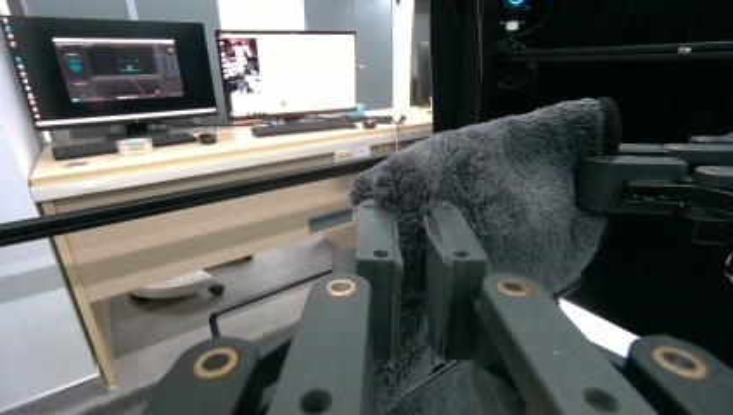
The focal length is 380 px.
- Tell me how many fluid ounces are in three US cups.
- Three US cups are 24 US fluid ounces.
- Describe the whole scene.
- A dark gripper is in the foreground with a fluffy grey cloth at its jaws, and another dark gripper holds the cloth from the right. Behind them, a light wooden desk carries two switched-on monitors with keyboards and mice. The right side of the background is mostly black.
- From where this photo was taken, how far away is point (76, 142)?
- 132 cm
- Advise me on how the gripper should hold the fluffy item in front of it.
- Pinch a fold of the soft fabric firmly between the jaws and move it slowly so it doesn't slip or snag.
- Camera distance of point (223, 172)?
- 125 cm
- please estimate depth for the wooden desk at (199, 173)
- 120 cm
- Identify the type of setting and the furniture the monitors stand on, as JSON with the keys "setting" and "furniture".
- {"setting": "indoor office or lab", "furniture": "desk"}
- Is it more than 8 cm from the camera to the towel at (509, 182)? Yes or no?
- yes
